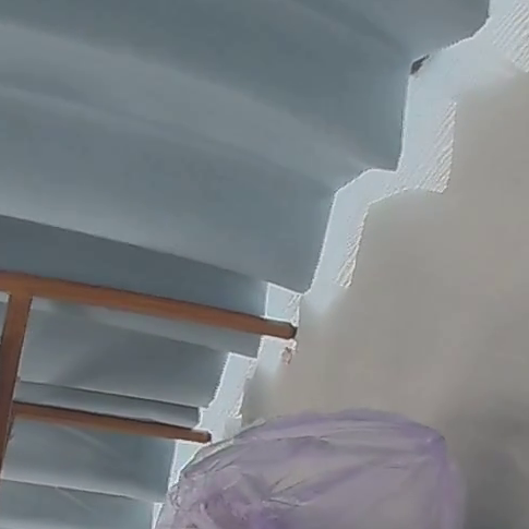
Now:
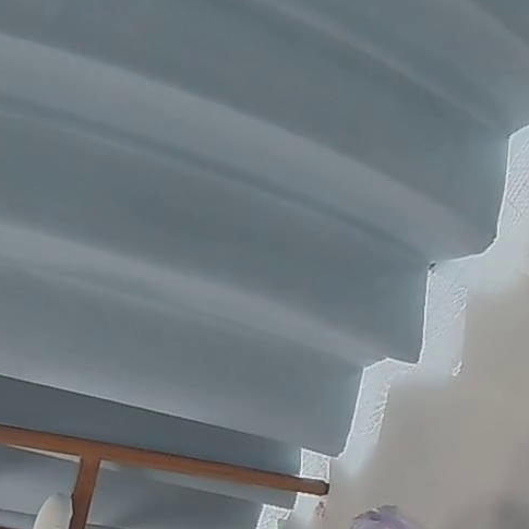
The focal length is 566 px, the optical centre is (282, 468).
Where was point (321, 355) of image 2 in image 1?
[285, 171]
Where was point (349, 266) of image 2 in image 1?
[316, 54]
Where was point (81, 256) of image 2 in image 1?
out of view
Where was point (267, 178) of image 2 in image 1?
out of view
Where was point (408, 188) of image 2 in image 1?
out of view
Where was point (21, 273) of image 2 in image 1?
out of view
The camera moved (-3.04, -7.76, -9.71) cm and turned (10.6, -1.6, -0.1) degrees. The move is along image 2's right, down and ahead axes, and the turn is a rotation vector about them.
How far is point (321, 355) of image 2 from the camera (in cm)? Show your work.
In image 1: (285, 171)
Lens distortion: too large to triangulate
Estimated depth ≈ 82.4 cm
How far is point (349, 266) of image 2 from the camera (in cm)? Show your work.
In image 1: (316, 54)
Lens distortion: too large to triangulate
Estimated depth ≈ 66.6 cm
